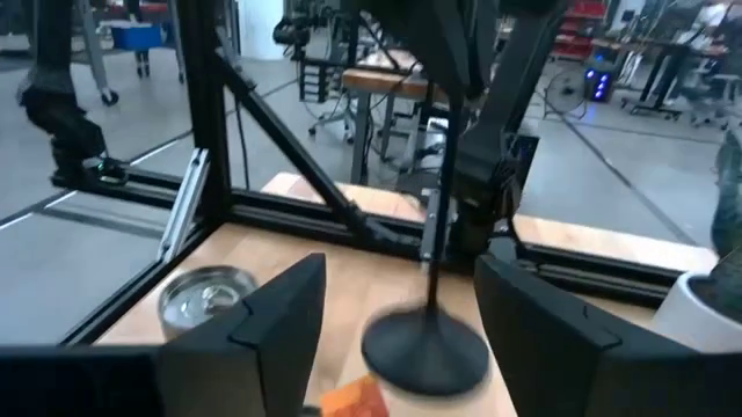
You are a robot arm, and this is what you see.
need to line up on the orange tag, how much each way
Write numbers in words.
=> left: nineteen millimetres; down: one hundred twenty-five millimetres
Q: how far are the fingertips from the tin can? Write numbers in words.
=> two hundred forty-three millimetres
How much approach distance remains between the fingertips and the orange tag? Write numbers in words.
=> sixty-seven millimetres
